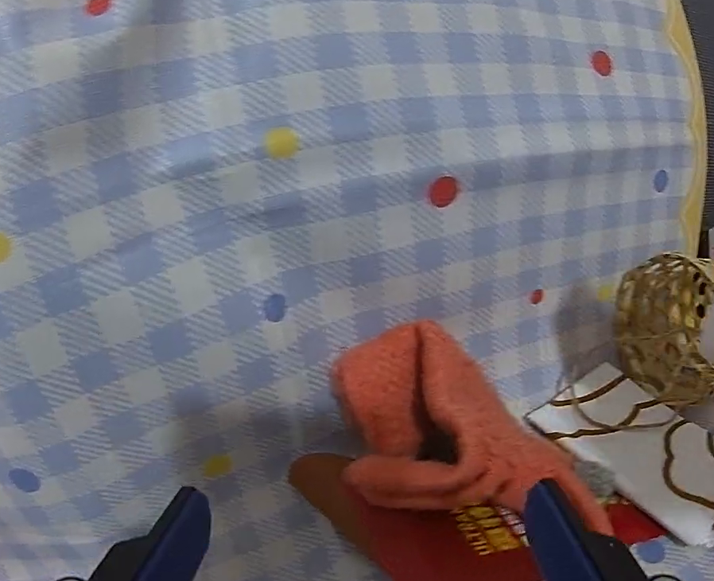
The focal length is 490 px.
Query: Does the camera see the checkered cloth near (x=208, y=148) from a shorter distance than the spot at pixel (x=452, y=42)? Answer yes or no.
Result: yes
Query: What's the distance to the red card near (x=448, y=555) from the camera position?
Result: 6.2 inches
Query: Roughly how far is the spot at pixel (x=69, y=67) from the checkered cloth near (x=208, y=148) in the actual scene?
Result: 2.4 inches
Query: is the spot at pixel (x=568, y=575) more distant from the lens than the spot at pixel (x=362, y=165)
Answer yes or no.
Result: no
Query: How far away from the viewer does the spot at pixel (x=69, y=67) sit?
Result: 5.1 inches
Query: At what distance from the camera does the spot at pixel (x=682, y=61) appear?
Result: 9.5 inches
